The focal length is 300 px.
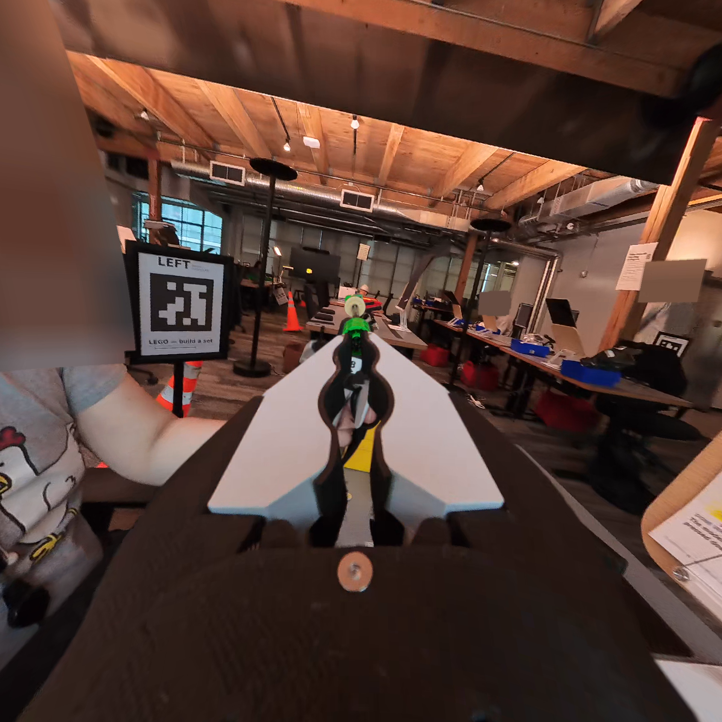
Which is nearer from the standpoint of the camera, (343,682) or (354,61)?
(343,682)

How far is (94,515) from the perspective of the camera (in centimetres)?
56.3

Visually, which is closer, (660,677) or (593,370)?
(660,677)

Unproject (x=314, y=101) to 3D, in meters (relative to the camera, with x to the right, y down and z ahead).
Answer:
(-0.372, -2.094, 2.446)

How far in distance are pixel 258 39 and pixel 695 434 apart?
4436 mm

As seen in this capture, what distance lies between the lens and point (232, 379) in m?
2.841

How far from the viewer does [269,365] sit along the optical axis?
3180 mm

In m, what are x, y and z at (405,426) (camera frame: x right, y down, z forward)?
(0.012, 0.018, 0.083)

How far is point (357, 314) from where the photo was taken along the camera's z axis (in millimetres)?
153

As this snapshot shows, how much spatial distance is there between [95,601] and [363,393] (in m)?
0.240

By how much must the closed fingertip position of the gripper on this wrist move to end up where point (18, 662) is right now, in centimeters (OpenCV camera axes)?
(-27.5, 25.6, 9.1)

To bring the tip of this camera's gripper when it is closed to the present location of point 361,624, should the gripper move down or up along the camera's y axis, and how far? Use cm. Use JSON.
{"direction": "down", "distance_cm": 5.2}

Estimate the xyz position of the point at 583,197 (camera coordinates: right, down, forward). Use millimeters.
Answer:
(3039, -2241, 4146)

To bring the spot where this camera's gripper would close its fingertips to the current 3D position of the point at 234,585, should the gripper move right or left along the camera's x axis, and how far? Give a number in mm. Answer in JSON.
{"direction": "left", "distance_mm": 19}

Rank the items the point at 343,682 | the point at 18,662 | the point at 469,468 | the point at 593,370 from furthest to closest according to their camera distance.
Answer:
1. the point at 593,370
2. the point at 18,662
3. the point at 469,468
4. the point at 343,682

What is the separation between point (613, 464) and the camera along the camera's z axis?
2.032m

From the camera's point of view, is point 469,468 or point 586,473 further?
point 586,473

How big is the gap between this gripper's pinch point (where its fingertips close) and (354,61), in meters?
3.231

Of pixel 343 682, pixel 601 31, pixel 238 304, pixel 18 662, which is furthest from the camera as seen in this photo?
pixel 238 304

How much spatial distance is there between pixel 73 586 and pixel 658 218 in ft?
13.817

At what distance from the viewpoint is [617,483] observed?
197.8 centimetres

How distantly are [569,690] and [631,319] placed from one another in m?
3.926

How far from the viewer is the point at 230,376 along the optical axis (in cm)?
292.3

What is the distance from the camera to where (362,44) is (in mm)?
2351

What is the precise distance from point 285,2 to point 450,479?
139.79 inches

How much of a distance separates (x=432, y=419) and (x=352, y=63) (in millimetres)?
3292

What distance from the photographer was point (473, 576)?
5.0 cm
